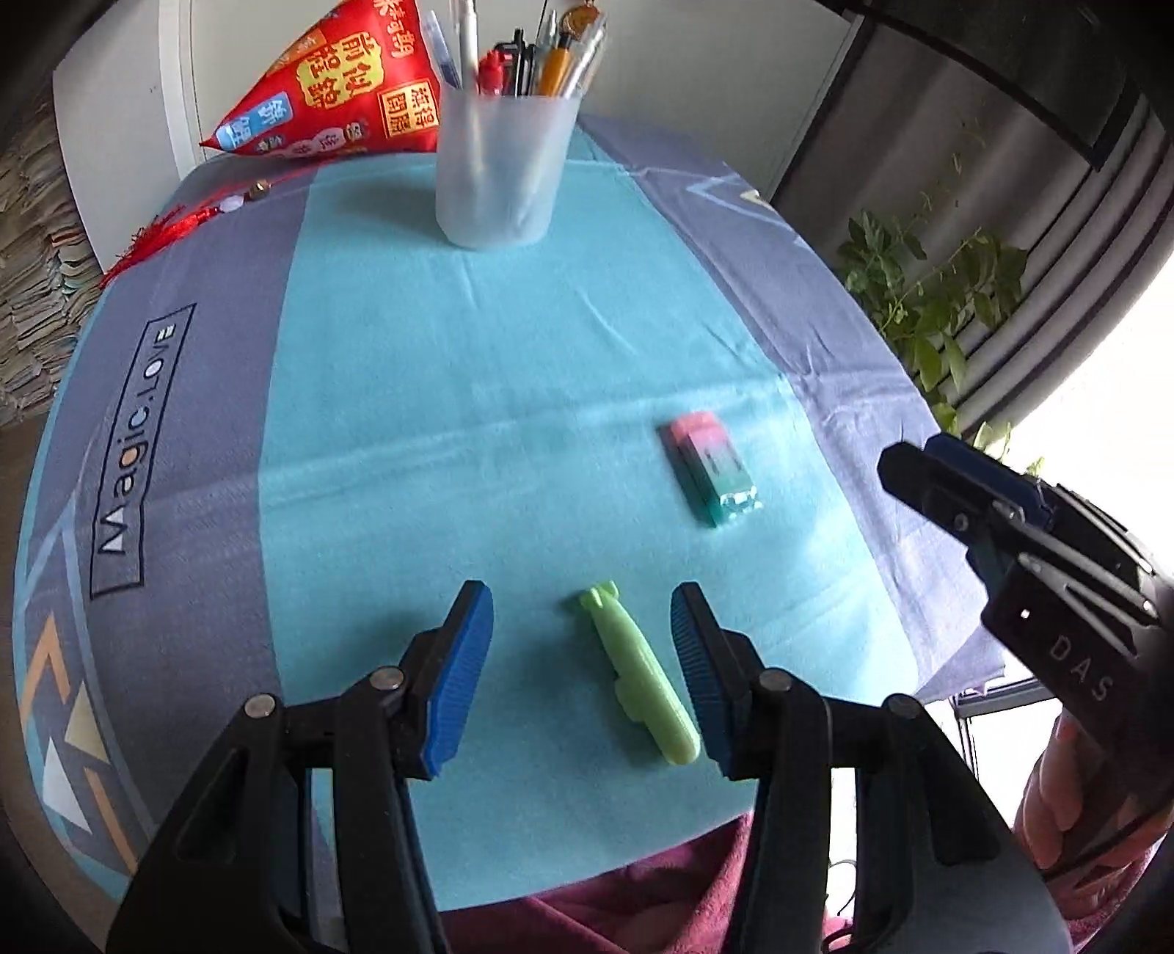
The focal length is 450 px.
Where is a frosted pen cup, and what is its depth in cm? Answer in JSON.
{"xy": [503, 162], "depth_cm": 17.9}
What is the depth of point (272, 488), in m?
0.139
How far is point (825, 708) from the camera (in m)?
0.065
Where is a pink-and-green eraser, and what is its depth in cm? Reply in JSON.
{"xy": [710, 468], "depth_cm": 17.4}
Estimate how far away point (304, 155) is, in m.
0.232
